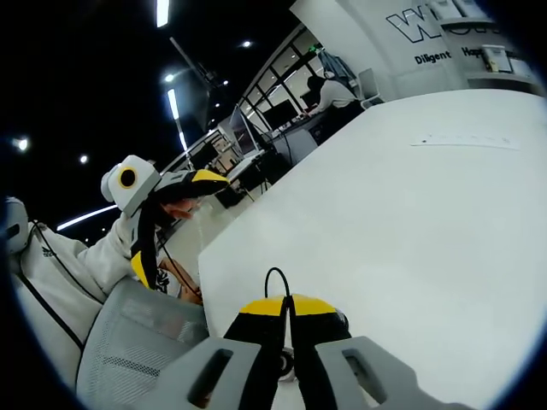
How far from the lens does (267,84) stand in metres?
3.91

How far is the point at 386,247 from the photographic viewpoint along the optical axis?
196 mm

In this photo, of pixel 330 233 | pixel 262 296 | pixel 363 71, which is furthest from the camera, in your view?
pixel 363 71

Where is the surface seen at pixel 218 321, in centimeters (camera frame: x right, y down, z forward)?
(-11.1, 19.6, 25.9)

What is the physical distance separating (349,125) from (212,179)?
0.78 metres

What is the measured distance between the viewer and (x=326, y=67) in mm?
1727

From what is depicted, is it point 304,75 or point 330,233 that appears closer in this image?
point 330,233

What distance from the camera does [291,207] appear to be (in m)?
0.44

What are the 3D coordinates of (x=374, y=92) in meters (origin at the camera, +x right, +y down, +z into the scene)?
(1.086, -1.372, 1.584)

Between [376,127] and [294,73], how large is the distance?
3.79m

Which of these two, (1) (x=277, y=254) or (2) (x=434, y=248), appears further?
(1) (x=277, y=254)

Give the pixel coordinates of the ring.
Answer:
(273, 278)

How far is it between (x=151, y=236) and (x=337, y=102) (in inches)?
84.16

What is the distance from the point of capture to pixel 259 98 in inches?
176.16

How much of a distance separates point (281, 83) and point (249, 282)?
458.3 centimetres

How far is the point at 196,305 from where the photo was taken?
32.0cm

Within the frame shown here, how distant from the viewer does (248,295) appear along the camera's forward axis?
10.88 inches

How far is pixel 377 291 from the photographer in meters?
0.16
